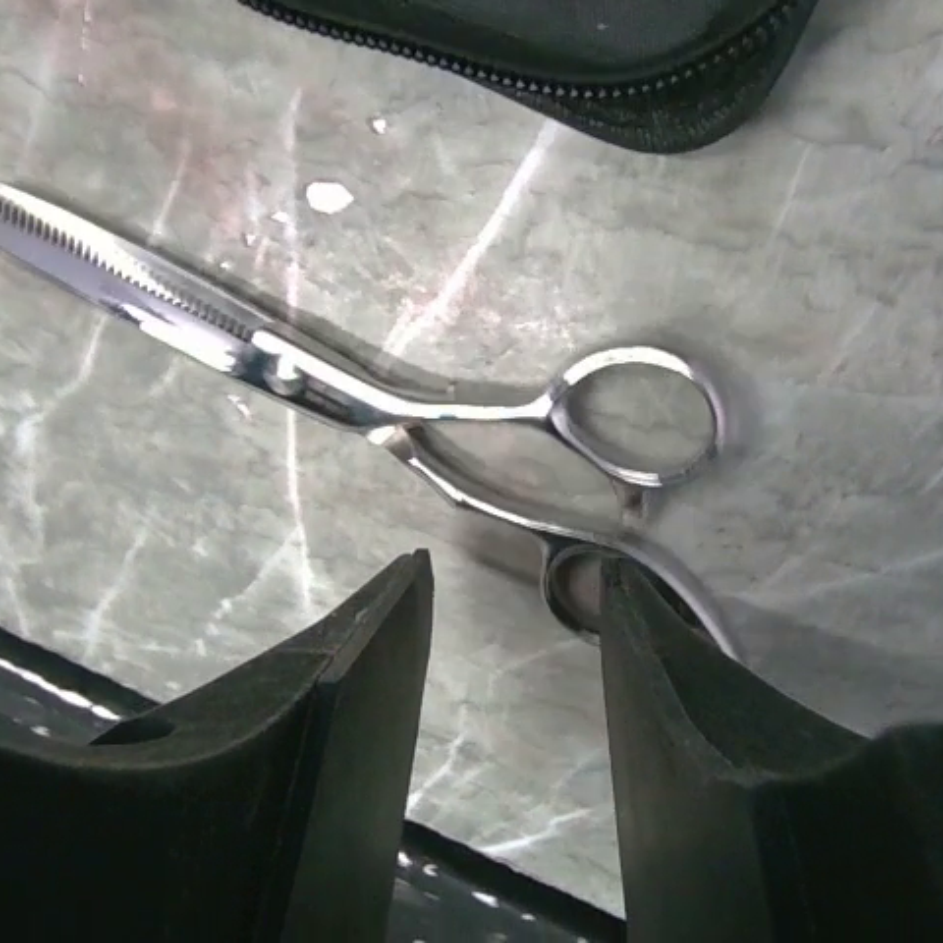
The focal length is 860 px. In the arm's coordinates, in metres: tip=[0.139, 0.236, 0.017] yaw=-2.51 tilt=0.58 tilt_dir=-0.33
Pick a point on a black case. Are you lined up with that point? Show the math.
Black case: pixel (643, 69)
Going straight down, the gripper lands at: (530, 553)
Error right in the image ≈ 0.021 m
Error up in the image ≈ 0.080 m
Image right, in the arm's axes = (cos(yaw), sin(yaw)) = (cos(-2.51), sin(-2.51)) = (-0.807, -0.590)
Image up, in the arm's axes = (-sin(yaw), cos(yaw)) = (0.590, -0.807)
Move = error right × image right + error up × image up = 0.021 × (-0.807, -0.590) + 0.080 × (0.590, -0.807) = (0.030, -0.077) m
Goal = tip + move = (0.139, 0.236) + (0.030, -0.077) = (0.169, 0.159) m
Distance to move = √(0.030² + (-0.077)²) = 0.083 m
Lined up (within 0.02 m)? 0.083 ≥ 0.02, so no
